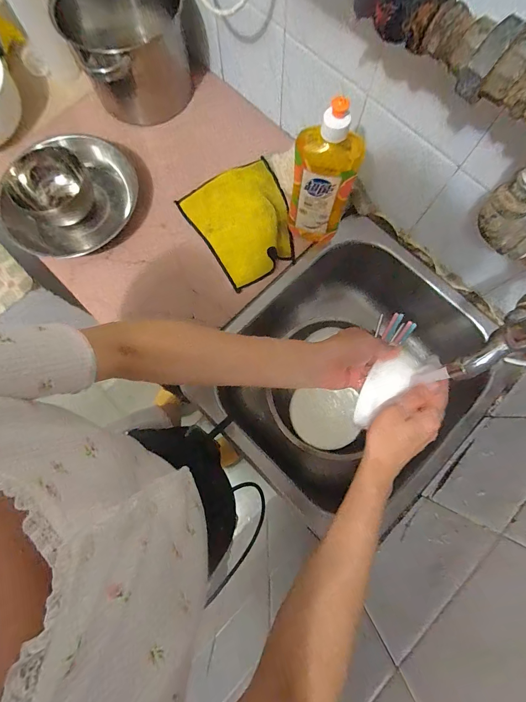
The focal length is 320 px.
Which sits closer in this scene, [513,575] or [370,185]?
[513,575]

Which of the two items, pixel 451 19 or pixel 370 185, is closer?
pixel 451 19

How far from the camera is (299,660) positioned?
0.24m

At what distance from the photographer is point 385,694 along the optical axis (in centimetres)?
26.9

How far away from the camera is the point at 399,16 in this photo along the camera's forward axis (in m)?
0.25

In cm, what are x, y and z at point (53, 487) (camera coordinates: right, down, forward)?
(-12.6, 8.2, 19.3)

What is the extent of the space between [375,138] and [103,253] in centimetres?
44.5

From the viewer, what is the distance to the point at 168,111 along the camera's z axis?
0.58 m

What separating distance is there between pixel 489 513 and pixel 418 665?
0.15 metres

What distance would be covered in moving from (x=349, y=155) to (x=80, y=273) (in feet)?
1.41

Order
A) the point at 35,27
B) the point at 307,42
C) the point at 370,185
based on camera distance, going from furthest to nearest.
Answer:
the point at 35,27 → the point at 370,185 → the point at 307,42

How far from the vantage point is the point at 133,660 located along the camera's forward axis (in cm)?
17.0

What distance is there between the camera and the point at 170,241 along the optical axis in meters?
0.53

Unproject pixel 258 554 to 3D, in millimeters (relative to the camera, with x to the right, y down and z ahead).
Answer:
(-12, 514, 808)

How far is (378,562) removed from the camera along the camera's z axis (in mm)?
398

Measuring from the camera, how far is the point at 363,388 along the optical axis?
377mm

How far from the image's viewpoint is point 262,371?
33.0 centimetres

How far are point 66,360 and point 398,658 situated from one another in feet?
1.25

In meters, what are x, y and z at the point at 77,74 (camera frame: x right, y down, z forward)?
(-0.348, -0.517, 0.599)

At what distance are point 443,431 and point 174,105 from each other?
0.71 metres

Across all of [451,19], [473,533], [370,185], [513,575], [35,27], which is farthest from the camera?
[35,27]

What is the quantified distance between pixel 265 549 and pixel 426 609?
59.6cm

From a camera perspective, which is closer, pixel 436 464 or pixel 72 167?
pixel 436 464
